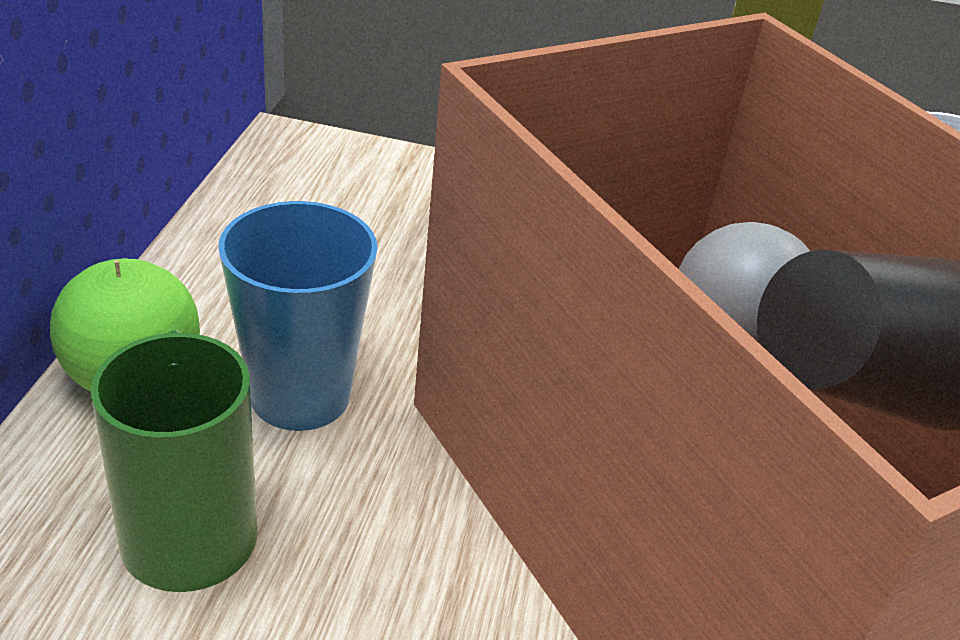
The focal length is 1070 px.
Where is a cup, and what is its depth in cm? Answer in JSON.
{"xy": [298, 325], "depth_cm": 54.9}
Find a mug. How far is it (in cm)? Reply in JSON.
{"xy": [182, 474], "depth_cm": 46.9}
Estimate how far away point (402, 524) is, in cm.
56.6
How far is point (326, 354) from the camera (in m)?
0.572
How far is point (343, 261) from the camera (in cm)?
60.5
